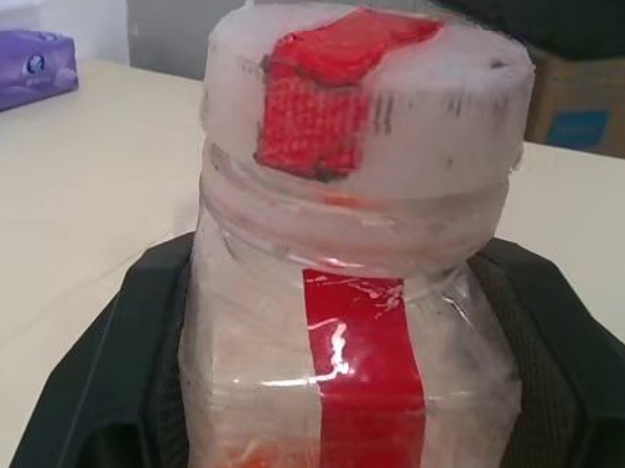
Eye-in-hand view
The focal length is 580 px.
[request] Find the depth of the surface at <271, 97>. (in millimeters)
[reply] 60
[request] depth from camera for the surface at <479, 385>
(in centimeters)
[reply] 7
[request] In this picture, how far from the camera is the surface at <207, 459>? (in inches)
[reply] 3
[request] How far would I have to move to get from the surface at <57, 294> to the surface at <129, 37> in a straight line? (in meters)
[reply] 0.60
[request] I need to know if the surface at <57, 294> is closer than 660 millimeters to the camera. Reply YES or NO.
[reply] YES.
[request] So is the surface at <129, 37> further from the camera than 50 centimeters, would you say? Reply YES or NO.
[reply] YES.
